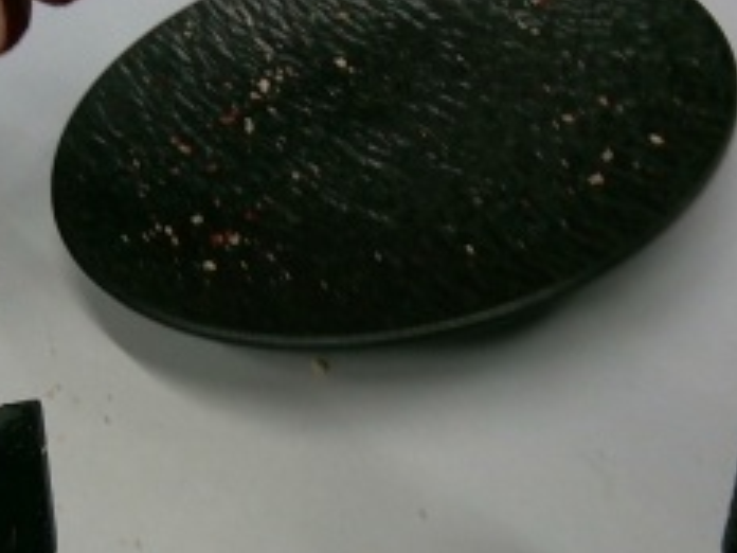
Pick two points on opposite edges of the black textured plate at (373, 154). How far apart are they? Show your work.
Physical size ≈ 19.2 cm
Opposite edges: (58, 160), (716, 160)
Size in pixels = 716 − 58 = 658 px
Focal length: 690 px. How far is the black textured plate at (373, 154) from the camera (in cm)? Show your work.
Distance = focal length × physical size ÷ size in pixels = 690 × 19.2 ÷ 658 = 20.1 cm
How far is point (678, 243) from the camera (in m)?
0.184
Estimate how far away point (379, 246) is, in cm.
18.8
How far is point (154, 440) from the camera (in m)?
0.178
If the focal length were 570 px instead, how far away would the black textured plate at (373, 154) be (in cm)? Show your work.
Distance = focal length × physical size ÷ size in pixels = 570 × 19.2 ÷ 658 = 16.6 cm
